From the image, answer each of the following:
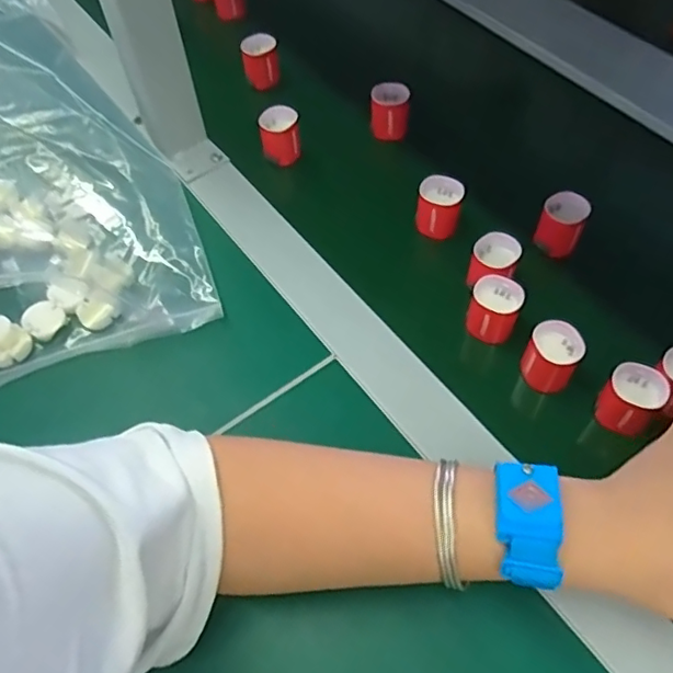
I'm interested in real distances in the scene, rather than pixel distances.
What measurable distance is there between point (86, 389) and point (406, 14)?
99.2cm

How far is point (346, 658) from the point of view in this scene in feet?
0.976

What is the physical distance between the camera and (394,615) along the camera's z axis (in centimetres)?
30.4

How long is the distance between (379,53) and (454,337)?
88.5 cm

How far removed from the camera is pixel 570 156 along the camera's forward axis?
3.784 feet

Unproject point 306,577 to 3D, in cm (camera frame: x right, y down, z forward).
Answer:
(-1.4, 11.4, 29.5)

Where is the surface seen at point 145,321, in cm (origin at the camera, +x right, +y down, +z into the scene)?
(-12.7, -1.0, 41.4)

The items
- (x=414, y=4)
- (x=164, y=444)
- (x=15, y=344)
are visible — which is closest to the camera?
(x=164, y=444)

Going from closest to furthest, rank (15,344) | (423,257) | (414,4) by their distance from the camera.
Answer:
(15,344), (423,257), (414,4)

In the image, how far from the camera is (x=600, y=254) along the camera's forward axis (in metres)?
1.162

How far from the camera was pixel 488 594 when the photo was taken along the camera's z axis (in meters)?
0.303

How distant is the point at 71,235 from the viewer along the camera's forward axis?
0.459 m

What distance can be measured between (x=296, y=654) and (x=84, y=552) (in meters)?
0.129

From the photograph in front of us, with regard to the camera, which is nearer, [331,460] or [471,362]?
[331,460]

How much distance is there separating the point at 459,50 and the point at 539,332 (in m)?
0.941

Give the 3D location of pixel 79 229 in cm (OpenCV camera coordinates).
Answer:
(-19.1, -7.9, 46.3)

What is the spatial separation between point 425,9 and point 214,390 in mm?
979

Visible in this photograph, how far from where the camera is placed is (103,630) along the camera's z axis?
8.43 inches

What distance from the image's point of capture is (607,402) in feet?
1.201

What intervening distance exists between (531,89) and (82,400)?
3.386 ft

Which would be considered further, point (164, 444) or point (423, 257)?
point (423, 257)

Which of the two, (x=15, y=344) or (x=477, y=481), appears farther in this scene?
(x=15, y=344)

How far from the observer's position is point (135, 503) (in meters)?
0.240
